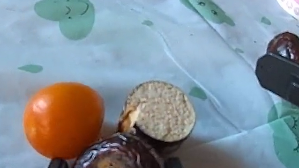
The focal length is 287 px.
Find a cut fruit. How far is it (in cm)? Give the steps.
Location: (160, 112)
Edge pixels: (126, 99), (193, 128)
Span in the image = sqrt((193 - 126)^2 + (128 - 99)^2) = 73 px
True span ≈ 3.2 cm
Distance = focal length * true span / span in the image = 287 * 3.2 / 73 = 12.6 cm
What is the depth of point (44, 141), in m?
0.114
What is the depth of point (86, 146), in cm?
12.4
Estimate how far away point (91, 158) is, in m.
0.111
